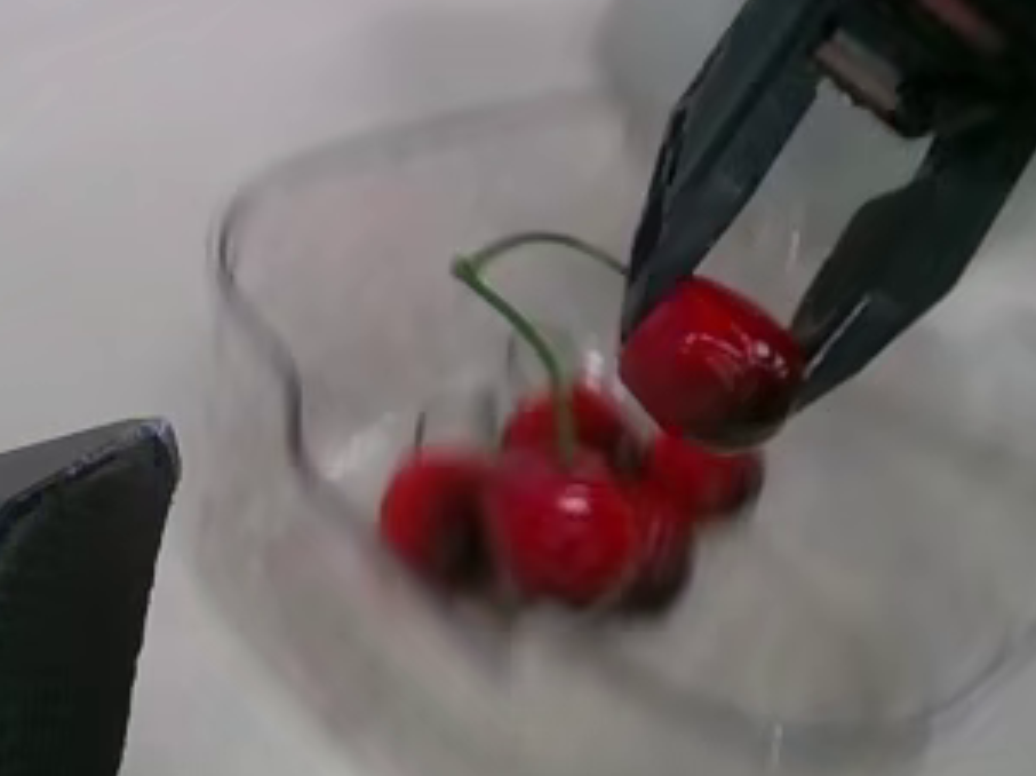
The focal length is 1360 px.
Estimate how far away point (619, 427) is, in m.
0.32
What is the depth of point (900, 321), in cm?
22.3
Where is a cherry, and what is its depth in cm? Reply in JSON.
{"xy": [711, 365], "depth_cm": 20.7}
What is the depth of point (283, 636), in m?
0.26
